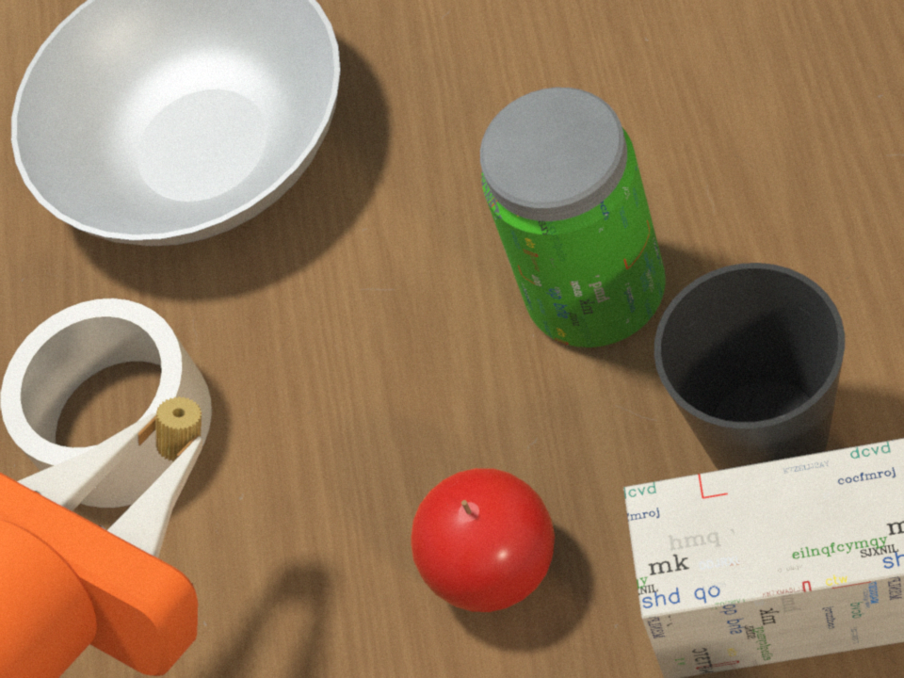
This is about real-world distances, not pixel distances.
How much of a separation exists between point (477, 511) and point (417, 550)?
3.7 centimetres

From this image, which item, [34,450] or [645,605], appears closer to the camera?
[645,605]

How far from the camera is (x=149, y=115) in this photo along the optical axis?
1.20 meters

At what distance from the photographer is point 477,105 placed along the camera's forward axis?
1162mm

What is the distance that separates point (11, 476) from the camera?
110.8cm

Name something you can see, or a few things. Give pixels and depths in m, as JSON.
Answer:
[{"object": "cup", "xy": [752, 363], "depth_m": 1.023}, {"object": "jar", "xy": [573, 216], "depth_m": 0.966}]

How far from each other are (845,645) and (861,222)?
23.2 cm

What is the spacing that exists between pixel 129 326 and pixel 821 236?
1.178ft

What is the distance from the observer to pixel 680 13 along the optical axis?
3.815 ft

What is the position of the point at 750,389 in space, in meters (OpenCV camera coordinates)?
(0.147, 0.025, 1.034)

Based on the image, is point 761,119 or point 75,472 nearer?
point 75,472

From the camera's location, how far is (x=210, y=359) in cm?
111.7

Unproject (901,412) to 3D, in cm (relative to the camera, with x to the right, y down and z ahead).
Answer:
(21.7, 3.6, 101.5)

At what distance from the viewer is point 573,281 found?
1008mm

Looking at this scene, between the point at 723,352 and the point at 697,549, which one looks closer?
the point at 697,549

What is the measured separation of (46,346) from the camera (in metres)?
1.09

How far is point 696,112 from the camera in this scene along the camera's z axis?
1128 mm

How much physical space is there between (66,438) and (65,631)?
26.0cm
